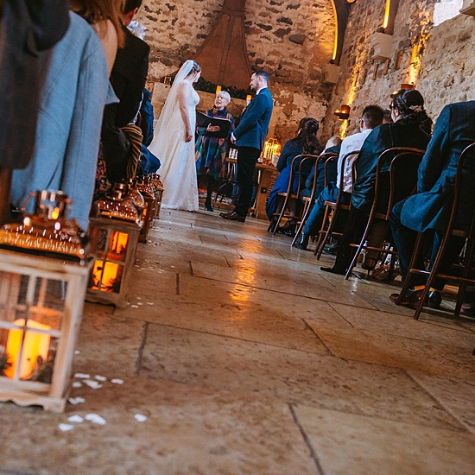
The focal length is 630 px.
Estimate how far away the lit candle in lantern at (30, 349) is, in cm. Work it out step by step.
Edges: (27, 319), (27, 379)
Actual size ≈ 11.6 cm
Apparent size = 379 − 319 = 60 px
Distance = focal length × actual size / apparent size = 630 × 11.6 / 60 = 121.8 cm
